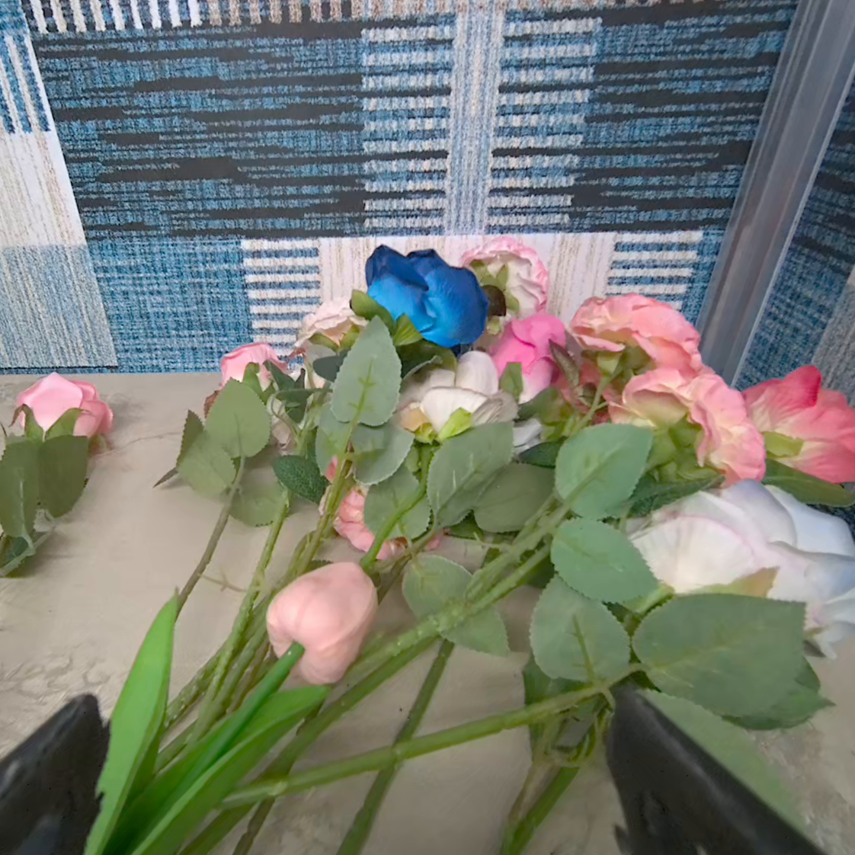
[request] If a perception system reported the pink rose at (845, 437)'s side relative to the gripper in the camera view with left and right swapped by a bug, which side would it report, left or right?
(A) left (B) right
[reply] (A) left
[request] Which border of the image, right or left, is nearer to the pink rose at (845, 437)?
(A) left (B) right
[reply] (B) right
